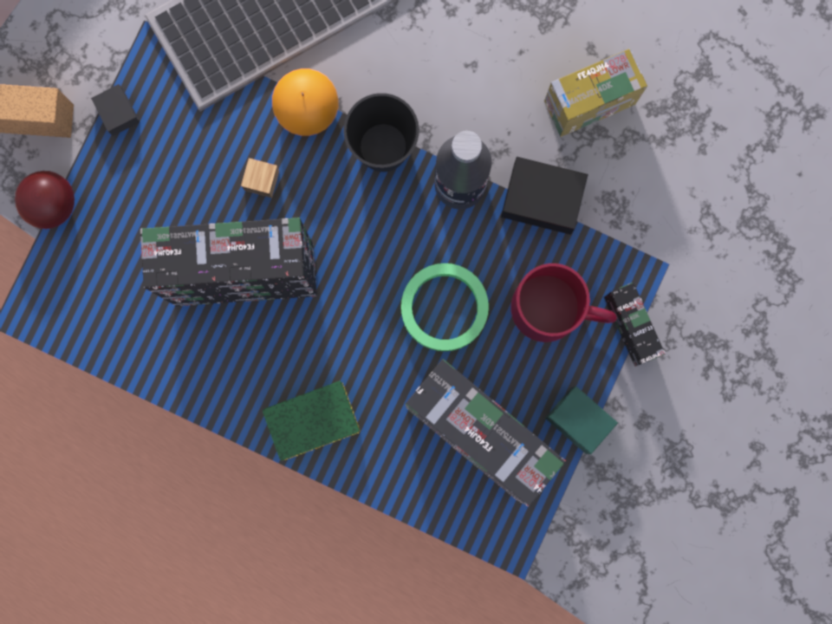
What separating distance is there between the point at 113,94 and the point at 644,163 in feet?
2.034

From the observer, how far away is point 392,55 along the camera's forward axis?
70.31 inches

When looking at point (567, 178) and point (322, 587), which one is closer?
point (567, 178)

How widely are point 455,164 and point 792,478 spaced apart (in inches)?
21.45

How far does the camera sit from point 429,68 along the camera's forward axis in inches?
70.26

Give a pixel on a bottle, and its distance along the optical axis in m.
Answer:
(462, 171), 1.597 m

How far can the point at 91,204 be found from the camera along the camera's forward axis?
1.770 meters

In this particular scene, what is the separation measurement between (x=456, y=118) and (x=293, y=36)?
21.2cm

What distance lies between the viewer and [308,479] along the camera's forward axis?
7.791 ft

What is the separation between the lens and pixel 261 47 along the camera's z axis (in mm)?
1772

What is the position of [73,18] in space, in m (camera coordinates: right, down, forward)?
(-0.403, -0.345, 1.789)

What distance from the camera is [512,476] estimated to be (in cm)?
154.0

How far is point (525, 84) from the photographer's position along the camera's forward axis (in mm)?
1783

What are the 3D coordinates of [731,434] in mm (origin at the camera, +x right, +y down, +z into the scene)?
(363, 141, 1747)

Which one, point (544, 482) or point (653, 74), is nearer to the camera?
point (544, 482)

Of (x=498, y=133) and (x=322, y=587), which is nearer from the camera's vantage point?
(x=498, y=133)

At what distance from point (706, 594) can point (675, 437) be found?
0.182m

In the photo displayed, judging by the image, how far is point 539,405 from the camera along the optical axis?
5.742 feet
